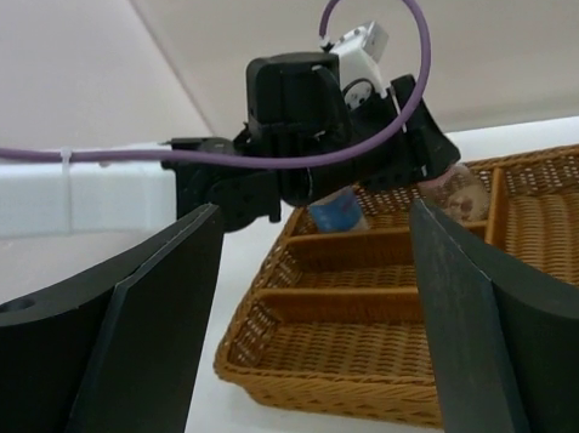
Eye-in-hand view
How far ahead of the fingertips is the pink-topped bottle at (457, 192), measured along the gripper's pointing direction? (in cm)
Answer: 21.2 centimeters ahead.
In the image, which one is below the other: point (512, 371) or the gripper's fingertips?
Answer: Point (512, 371) appears below the gripper's fingertips in the image.
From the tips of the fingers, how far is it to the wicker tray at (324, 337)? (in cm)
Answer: My estimate: 40.6 centimeters.
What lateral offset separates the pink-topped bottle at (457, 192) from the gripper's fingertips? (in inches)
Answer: Probably 5.5 inches to the right.
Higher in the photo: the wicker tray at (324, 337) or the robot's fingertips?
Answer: In the photo, the robot's fingertips appear higher than the wicker tray at (324, 337).
